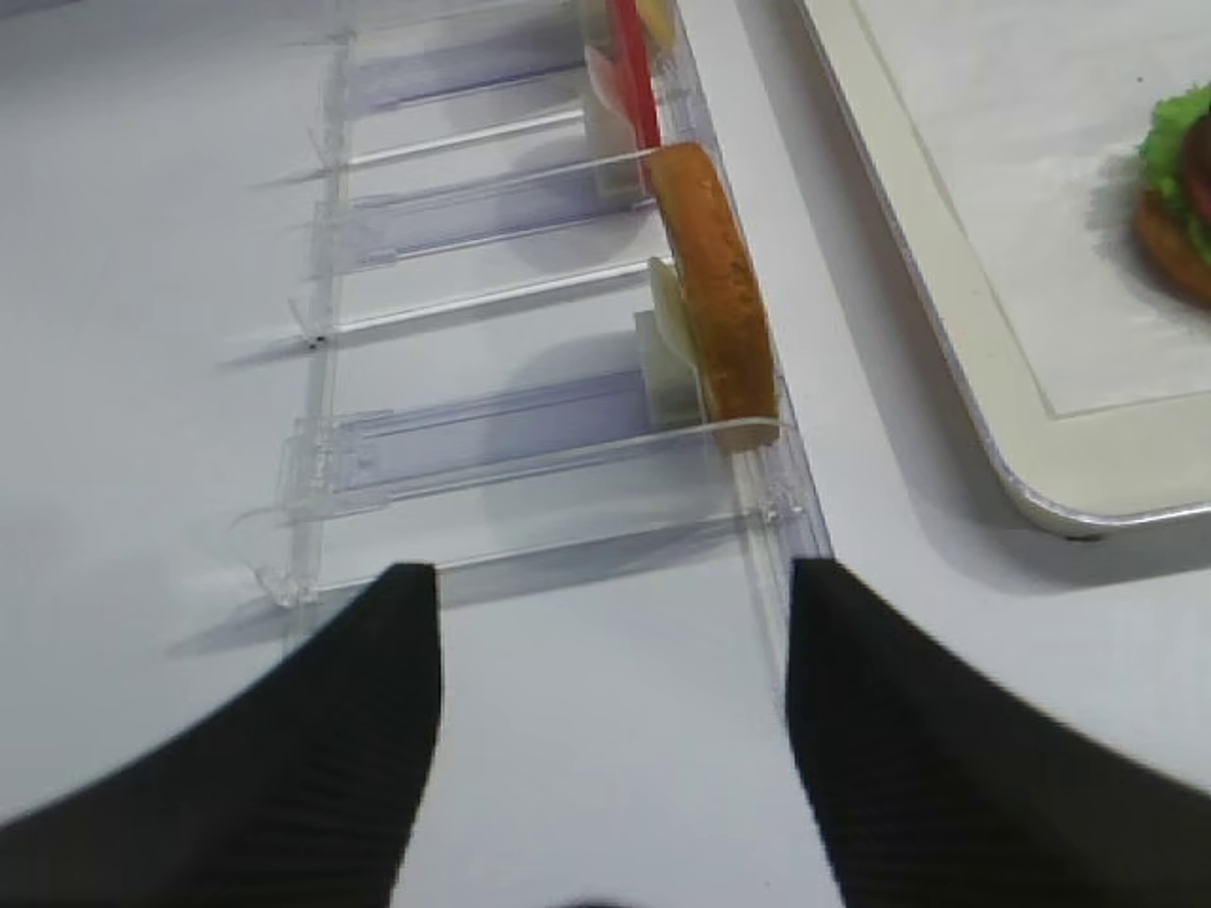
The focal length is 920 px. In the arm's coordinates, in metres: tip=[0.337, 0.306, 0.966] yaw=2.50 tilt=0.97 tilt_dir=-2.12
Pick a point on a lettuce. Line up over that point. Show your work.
Lettuce: at (1175, 114)
Going straight down, the gripper lands at: (688, 839)
Gap right in the image ≈ 0.196 m
Gap up in the image ≈ 0.239 m
Image right, in the arm's axes = (cos(yaw), sin(yaw)) = (cos(2.50), sin(2.50)) = (-0.801, 0.598)
Image up, in the arm's axes = (-sin(yaw), cos(yaw)) = (-0.598, -0.801)
Move = gap right * image right + gap up * image up = 0.196 * (-0.801, 0.598) + 0.239 * (-0.598, -0.801) = (-0.300, -0.074) m
Goal = tip + move = (0.337, 0.306) + (-0.300, -0.074) = (0.037, 0.232) m
Length of the move = sqrt((-0.300)^2 + (-0.074)^2) = 0.309 m
Lined up before moving (within 0.02 m)? 0.309 >= 0.02, so no
